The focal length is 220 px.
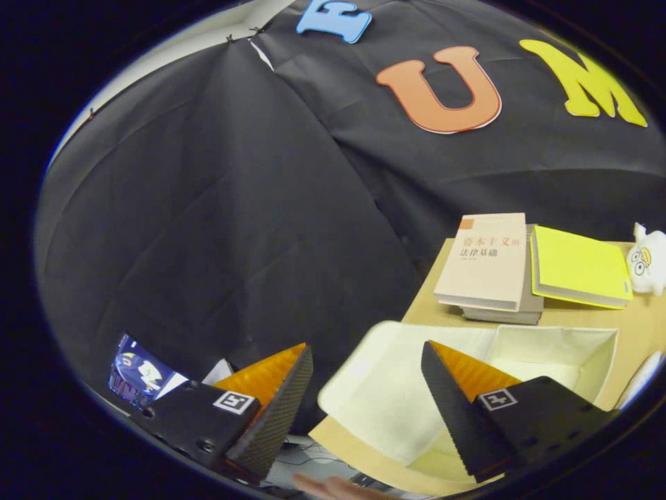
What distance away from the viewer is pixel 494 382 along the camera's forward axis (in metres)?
0.067

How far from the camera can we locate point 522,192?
1.418 feet

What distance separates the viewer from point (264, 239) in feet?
2.155

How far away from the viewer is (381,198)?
0.775 meters

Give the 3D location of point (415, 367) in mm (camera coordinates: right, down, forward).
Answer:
(148, 257, 346)

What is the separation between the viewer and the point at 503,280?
305mm

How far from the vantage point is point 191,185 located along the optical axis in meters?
0.535

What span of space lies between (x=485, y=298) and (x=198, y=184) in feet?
2.522

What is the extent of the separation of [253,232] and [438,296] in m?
0.534

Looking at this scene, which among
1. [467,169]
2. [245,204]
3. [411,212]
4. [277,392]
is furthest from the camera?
[411,212]

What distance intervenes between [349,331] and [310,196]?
1.968 feet

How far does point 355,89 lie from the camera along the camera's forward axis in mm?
500

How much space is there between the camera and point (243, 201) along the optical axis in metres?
0.609

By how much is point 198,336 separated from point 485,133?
1108mm

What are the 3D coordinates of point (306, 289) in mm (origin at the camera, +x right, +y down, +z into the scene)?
(-92, 151, 736)

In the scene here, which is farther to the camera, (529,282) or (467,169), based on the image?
(467,169)

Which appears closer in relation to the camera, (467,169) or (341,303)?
(467,169)
